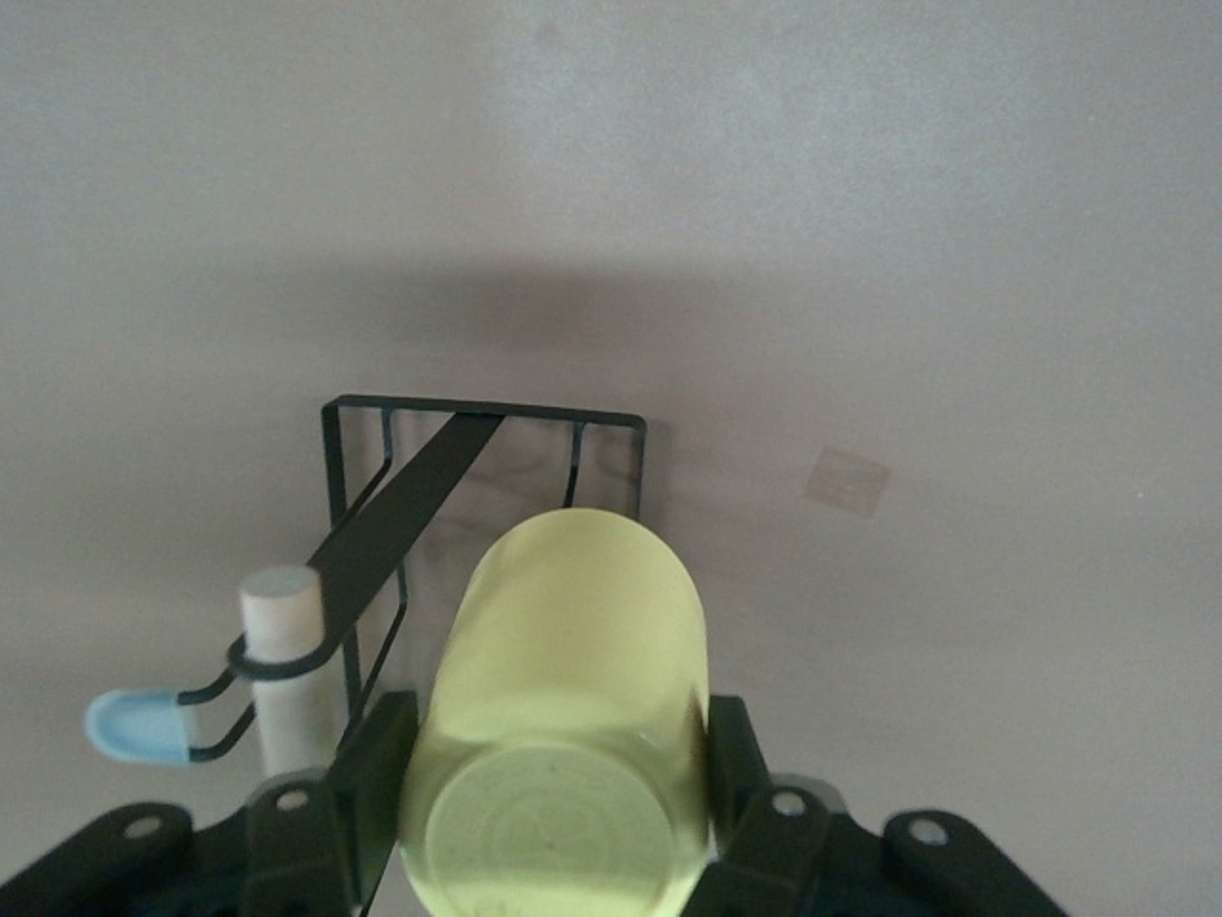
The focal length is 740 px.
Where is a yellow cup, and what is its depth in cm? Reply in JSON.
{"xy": [568, 717], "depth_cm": 13.1}
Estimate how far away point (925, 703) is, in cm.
33.3
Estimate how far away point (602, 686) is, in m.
0.138
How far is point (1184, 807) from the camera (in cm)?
34.0
